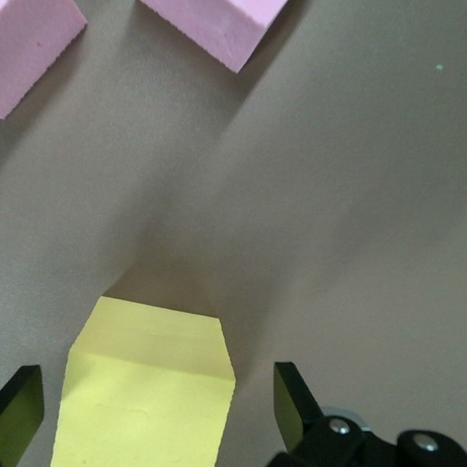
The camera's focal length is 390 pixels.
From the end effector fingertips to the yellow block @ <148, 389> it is 2.7 cm.
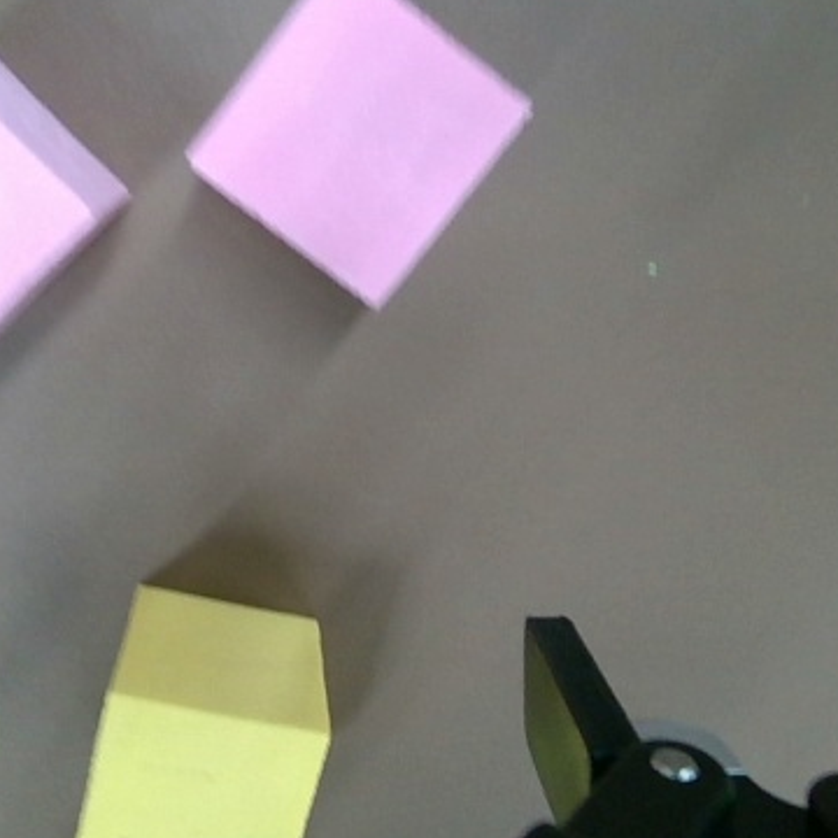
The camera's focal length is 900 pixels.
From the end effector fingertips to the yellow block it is 9.9 cm.
